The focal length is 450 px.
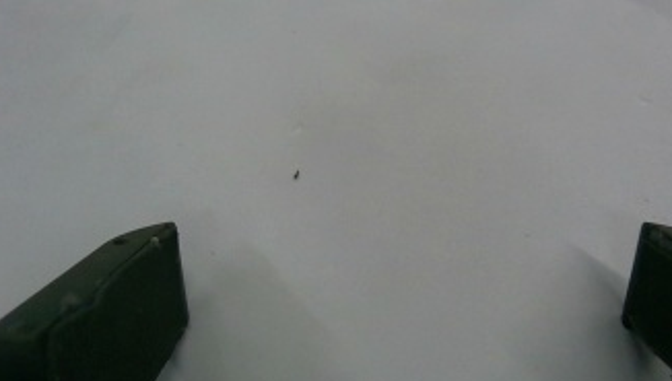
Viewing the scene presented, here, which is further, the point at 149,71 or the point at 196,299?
the point at 149,71

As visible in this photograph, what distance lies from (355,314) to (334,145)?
44 mm

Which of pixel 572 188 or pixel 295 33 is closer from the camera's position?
pixel 572 188

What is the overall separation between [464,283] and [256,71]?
0.082 m

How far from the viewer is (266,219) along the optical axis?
10.7 cm

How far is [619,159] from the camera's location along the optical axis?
11.0 cm

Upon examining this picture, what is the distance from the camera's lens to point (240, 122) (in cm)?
12.2

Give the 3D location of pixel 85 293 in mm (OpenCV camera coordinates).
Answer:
(-34, 14, 62)

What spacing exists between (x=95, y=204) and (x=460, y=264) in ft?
0.289

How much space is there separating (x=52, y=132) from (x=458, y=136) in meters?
0.107

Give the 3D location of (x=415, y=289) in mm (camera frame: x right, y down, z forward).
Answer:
(18, 22, 97)

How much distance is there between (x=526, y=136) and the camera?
11.4cm

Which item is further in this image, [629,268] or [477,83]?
[477,83]

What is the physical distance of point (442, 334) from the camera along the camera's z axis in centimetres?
9.1

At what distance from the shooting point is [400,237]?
0.103 metres

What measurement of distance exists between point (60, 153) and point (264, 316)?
0.071m

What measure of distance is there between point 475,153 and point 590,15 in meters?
0.066

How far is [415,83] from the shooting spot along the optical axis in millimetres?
125

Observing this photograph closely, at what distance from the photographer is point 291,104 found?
124mm

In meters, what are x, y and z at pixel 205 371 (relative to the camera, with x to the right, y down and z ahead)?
(-0.026, 0.037, 0.091)

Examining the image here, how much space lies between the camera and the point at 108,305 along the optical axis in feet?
0.210
